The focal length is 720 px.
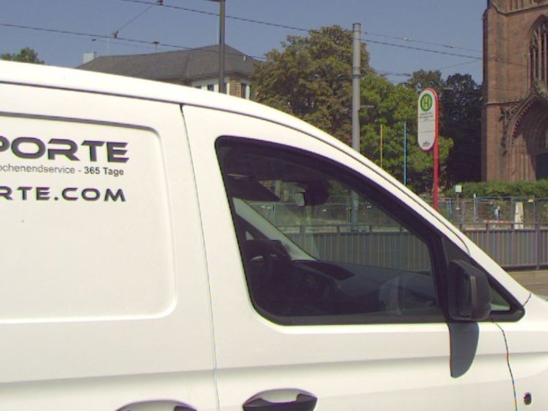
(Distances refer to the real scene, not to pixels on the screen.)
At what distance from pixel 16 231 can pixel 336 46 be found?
235ft

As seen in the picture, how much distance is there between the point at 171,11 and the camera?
6.46 ft

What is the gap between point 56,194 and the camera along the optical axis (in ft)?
5.65

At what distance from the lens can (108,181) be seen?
1.80 m

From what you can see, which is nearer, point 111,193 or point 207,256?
point 111,193

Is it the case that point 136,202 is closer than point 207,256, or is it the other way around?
point 136,202

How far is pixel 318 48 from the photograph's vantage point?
71306mm

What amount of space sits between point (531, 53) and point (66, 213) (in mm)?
76916

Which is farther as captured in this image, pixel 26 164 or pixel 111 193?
pixel 111 193

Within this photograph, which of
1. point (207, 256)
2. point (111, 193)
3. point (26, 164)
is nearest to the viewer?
point (26, 164)

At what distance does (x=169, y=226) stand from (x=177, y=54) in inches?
19.0

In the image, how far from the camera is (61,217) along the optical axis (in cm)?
171

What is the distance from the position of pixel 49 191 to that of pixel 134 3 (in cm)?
60

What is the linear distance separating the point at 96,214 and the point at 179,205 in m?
0.24

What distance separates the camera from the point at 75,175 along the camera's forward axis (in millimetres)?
1762

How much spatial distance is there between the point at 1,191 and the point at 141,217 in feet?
1.12

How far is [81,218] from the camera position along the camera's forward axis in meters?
1.73

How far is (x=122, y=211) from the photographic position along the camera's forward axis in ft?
5.92

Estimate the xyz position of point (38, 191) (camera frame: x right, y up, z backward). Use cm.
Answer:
(-56, 3, -173)

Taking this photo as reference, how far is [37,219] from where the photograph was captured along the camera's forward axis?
1.77 metres

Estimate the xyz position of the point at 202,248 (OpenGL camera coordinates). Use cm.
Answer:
(-31, -18, -314)

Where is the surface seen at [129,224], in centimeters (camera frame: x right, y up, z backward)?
(-36, -5, -180)

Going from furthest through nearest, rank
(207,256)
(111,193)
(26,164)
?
(207,256)
(111,193)
(26,164)
